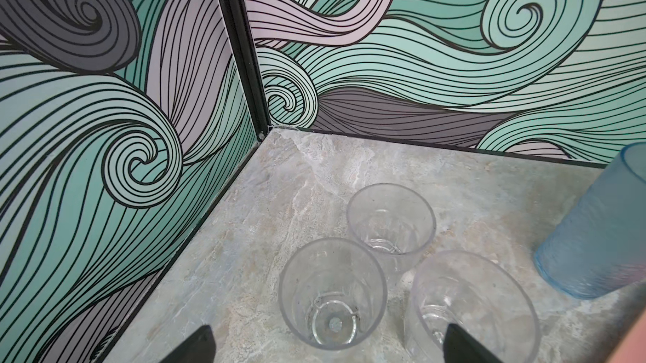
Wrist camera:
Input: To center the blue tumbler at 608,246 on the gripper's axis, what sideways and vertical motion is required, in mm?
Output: 247 millimetres to the right and 44 millimetres down
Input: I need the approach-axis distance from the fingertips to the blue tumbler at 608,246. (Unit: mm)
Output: Roughly 107 millimetres
